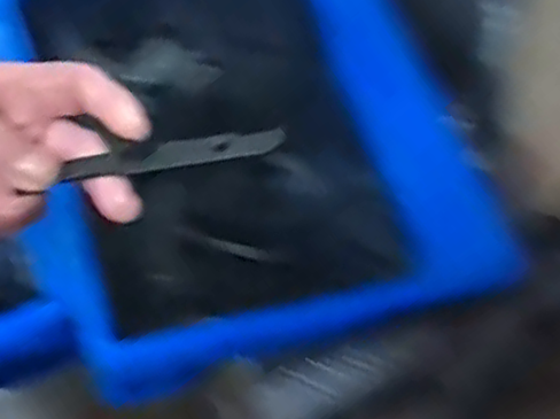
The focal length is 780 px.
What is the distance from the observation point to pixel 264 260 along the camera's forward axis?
2.145ft

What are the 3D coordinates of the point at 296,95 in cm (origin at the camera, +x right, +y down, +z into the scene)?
(1.4, -10.3, 71.8)

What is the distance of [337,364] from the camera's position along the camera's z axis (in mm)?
584

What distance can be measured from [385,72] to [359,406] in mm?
296

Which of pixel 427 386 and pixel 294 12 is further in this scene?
pixel 294 12

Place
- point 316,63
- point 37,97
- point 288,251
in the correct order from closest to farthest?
point 37,97, point 288,251, point 316,63

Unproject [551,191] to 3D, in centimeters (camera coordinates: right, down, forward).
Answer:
(15.4, -1.0, 47.0)

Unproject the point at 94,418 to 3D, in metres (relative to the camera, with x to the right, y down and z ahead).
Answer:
(-0.284, 0.322, 1.169)

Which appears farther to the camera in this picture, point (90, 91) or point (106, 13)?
point (106, 13)

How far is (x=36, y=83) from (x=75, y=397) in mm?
914

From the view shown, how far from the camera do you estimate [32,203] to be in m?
0.342

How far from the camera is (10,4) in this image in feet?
2.264

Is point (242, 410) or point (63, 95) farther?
point (242, 410)

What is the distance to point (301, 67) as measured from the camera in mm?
726

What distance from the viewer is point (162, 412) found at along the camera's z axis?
3.850 feet

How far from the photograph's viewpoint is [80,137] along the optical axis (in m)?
0.359

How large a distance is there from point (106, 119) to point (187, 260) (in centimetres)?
30.5

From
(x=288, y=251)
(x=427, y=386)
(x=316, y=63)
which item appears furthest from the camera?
(x=316, y=63)

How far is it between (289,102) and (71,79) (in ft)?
1.244

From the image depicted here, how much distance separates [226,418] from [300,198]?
0.652 ft

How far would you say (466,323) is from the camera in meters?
0.576

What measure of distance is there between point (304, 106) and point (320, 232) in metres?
0.124

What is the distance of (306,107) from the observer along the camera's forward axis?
71.6 cm
